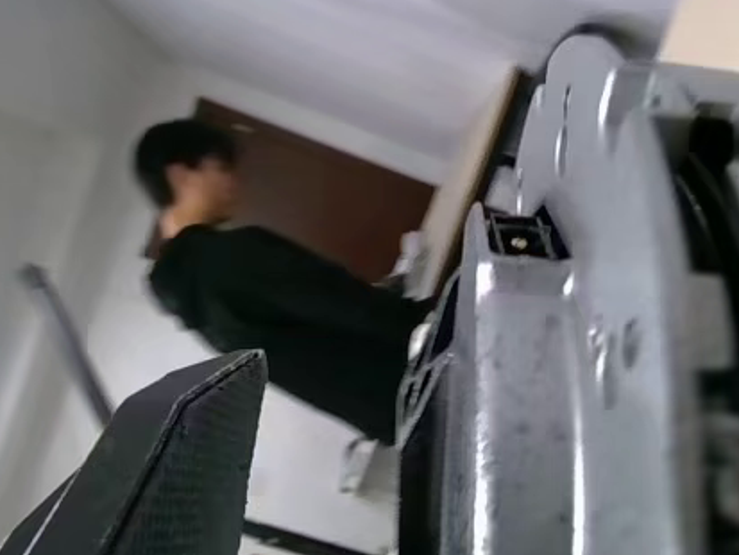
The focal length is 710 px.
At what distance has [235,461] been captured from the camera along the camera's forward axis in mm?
90

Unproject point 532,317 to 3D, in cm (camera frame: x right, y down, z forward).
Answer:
(1.6, 0.4, 6.7)

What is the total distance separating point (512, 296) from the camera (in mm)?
68

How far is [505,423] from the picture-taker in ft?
0.206

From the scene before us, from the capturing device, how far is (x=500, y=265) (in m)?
0.071

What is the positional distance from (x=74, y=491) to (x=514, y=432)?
4.2cm

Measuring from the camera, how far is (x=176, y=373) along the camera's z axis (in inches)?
3.53

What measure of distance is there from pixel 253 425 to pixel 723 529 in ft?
0.223

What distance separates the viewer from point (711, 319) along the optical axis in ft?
0.161

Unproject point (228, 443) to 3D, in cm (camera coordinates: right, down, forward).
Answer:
(-1.7, 2.0, 8.8)

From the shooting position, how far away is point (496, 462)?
61mm

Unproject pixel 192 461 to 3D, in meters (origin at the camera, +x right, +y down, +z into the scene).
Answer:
(-0.019, 0.020, 0.076)

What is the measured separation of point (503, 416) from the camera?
0.207 ft

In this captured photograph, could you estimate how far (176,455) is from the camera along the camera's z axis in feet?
0.240
